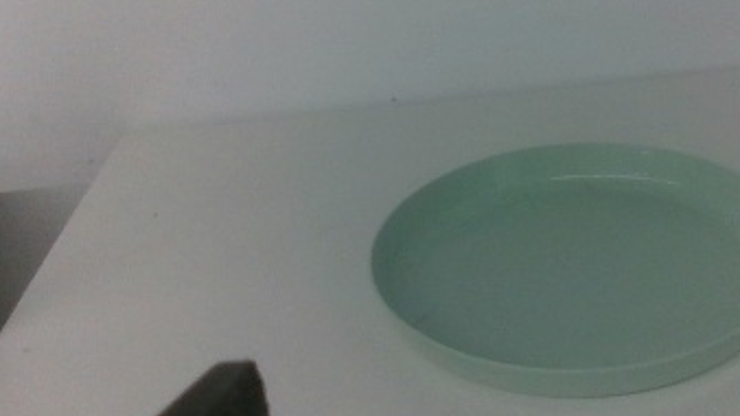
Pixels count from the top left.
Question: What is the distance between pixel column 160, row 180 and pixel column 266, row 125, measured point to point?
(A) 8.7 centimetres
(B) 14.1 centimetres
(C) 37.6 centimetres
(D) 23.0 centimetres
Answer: A

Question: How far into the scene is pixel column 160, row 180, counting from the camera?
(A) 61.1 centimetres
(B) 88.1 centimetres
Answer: A

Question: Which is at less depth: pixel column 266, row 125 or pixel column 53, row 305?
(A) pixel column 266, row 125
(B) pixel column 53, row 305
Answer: B

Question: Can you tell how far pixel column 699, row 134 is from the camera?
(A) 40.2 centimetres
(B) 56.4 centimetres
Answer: B

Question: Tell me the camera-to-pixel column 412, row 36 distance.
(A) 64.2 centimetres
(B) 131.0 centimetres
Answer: A

